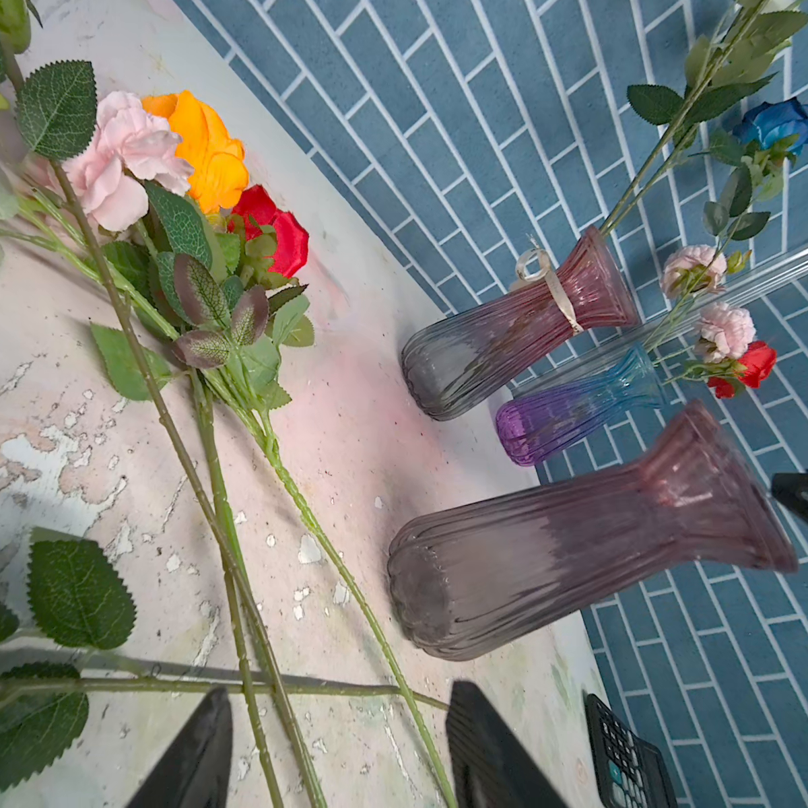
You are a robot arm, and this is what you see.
Input: OK, so which way does the leaf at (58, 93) need to be slid to line up with the gripper, left or right in this view?
Output: right
Input: Looking at this image, would you say the pink rose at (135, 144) sits to the right of the gripper?
Output: no
Input: If the camera-carrying gripper advances 8 cm, do the fingertips travel past the point even with the leaf?
Output: no
